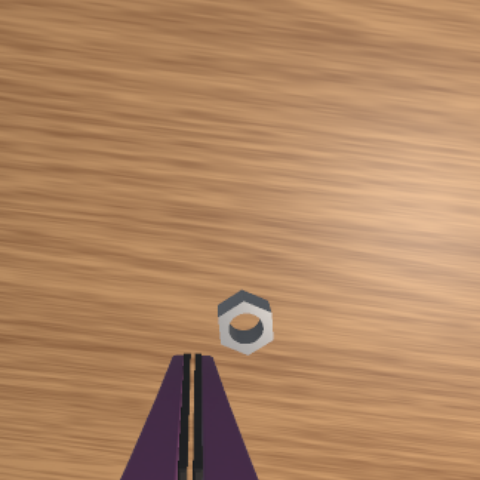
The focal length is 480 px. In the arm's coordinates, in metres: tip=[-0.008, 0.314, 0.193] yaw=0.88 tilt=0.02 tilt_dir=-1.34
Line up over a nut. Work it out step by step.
Nut: at (251, 335)
Where the gripper would land: (198, 210)
Gap right in the image ~ 0.028 m
Gap up in the image ~ -0.062 m
Image right, in the arm's axes = (cos(yaw), sin(yaw)) = (cos(0.88), sin(0.88)) = (0.637, 0.771)
Image up, in the arm's axes = (-sin(yaw), cos(yaw)) = (-0.771, 0.637)
Move = gap right * image right + gap up * image up = 0.028 * (0.637, 0.771) + (-0.062) * (-0.771, 0.637) = (0.066, -0.018) m
New position = tip + move = (-0.008, 0.314) + (0.066, -0.018) = (0.058, 0.296) m
Length of the move = sqrt(0.066**2 + (-0.018)**2) = 0.068 m
Lined up to begin with (within 0.02 m)? 0.068 >= 0.02, so no
